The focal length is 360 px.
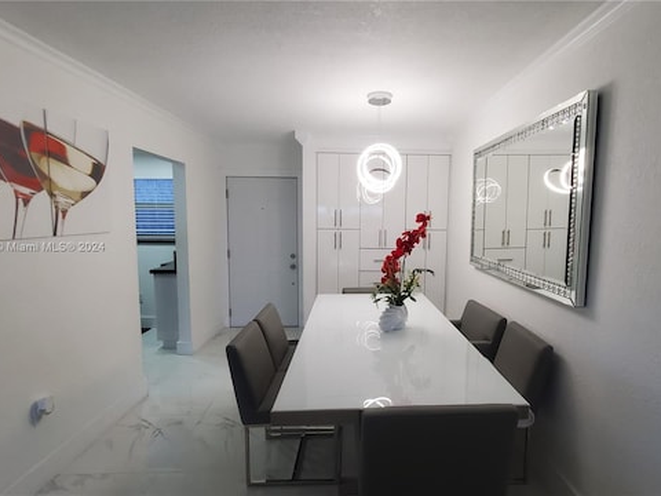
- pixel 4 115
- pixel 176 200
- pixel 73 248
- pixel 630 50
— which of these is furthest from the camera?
pixel 176 200

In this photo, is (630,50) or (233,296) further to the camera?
(233,296)

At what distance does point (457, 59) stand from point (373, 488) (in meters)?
2.13

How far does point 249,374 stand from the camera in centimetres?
190

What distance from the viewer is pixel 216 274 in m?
4.69

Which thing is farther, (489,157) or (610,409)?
(489,157)

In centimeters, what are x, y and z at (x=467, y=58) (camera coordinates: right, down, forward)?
(78, -107, 197)

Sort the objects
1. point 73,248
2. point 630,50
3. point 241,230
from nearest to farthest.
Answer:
point 630,50, point 73,248, point 241,230

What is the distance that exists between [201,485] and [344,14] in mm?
2483

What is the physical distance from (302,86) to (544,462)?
9.08 feet

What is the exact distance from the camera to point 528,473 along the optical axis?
195cm

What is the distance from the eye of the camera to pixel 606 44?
1.45m

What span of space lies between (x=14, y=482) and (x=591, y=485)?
2791 millimetres

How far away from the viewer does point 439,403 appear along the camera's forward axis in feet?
4.55

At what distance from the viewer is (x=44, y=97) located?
7.07 feet

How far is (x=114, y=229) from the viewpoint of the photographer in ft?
8.99

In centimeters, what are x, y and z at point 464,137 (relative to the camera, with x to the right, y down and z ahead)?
(133, -109, 344)

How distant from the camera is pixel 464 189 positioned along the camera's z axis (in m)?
3.42

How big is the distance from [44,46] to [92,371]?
192 centimetres

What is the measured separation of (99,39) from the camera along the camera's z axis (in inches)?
78.1

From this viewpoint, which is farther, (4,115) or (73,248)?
(73,248)

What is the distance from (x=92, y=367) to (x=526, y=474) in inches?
108

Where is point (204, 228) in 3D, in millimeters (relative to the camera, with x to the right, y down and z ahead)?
(-1386, -225, 4246)
